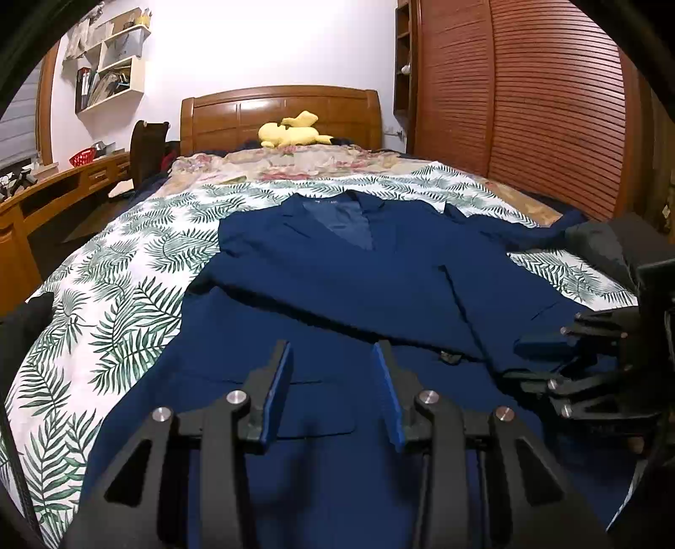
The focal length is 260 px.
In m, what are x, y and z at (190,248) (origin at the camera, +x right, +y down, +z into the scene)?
(-0.241, -0.055, 0.379)

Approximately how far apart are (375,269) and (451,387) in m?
0.190

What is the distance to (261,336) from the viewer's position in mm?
214

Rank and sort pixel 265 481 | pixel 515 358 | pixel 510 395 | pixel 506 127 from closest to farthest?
pixel 265 481 → pixel 510 395 → pixel 515 358 → pixel 506 127

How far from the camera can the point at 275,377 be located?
3.40 inches

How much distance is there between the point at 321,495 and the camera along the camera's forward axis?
0.339 feet

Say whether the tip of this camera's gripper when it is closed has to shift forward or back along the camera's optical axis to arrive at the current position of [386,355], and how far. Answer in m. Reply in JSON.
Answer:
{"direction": "back", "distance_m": 0.031}

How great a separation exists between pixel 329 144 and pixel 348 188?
38.14 inches

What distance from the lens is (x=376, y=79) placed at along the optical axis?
160.3 centimetres

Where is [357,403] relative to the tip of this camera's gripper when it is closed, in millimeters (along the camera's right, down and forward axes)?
(15, 47, 30)

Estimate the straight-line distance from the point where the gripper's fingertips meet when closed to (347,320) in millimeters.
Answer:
98

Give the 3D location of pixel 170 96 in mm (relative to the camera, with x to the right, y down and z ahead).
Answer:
(-1213, -1362, 1241)

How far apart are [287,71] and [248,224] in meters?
1.767

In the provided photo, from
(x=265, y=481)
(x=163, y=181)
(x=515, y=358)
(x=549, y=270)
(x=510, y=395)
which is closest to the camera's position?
(x=265, y=481)

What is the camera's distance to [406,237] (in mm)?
413

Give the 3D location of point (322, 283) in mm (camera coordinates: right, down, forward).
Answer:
(-14, 2, 277)

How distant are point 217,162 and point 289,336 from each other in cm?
139.2

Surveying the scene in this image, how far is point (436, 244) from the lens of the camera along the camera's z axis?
1.248 feet

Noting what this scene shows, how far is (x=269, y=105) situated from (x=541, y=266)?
182.7 cm

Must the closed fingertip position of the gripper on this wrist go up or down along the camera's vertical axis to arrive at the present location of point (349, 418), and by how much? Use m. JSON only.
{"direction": "down", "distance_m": 0.052}

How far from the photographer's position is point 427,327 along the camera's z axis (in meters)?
0.224

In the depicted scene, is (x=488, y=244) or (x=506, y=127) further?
(x=506, y=127)

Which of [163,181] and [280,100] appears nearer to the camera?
[163,181]

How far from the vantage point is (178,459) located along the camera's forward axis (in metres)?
0.052

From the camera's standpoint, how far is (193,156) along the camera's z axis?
125.6 cm

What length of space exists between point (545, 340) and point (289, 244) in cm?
33.2

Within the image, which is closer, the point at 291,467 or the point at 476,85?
the point at 291,467
